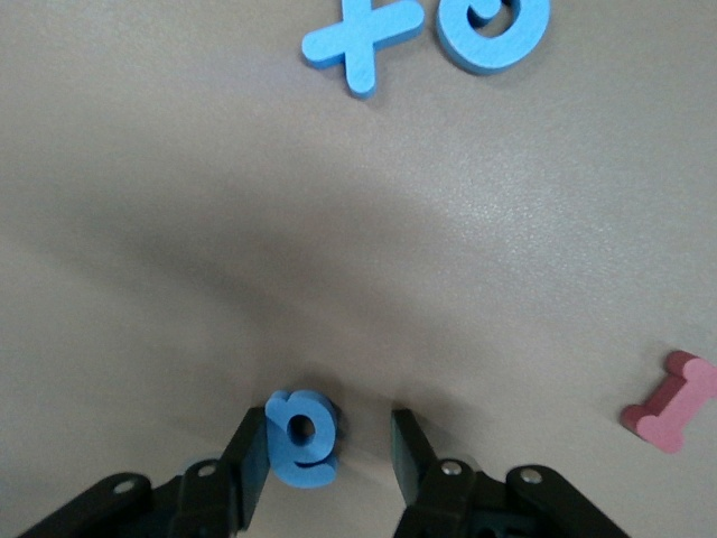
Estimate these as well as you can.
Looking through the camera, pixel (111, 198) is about 5.7in away.
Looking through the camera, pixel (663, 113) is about 5.3in away.
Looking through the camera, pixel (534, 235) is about 5.6in away.
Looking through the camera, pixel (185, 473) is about 4.5in away.
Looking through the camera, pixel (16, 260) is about 5.9in away.
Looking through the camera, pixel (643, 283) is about 5.6in away.
